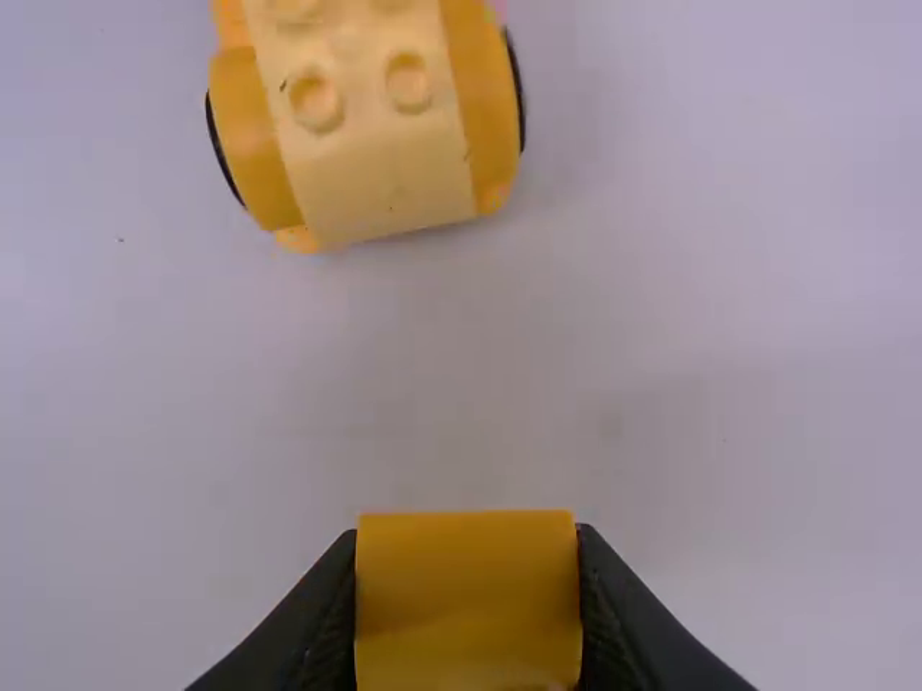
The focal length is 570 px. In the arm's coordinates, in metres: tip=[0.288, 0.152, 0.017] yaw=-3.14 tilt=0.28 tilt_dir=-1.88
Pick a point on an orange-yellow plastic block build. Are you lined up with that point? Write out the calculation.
Orange-yellow plastic block build: at (385, 104)
Where the gripper would land: (466, 559)
Error right in the picture ≈ -0.012 m
Error up in the picture ≈ 0.075 m
Picture right, in the arm's axes = (cos(yaw), sin(yaw)) = (cos(-3.14), sin(-3.14)) = (-1.000, -0.002)
Picture up, in the arm's axes = (-sin(yaw), cos(yaw)) = (0.002, -1.000)
Move = error right × picture right + error up × picture up = -0.012 × (-1.000, -0.002) + 0.075 × (0.002, -1.000) = (0.012, -0.075) m
Target = tip + move = (0.288, 0.152) + (0.012, -0.075) = (0.300, 0.077) m
Distance to move = √(0.012² + (-0.075)²) = 0.076 m
Lined up (within 0.02 m)? 0.076 ≥ 0.02, so no
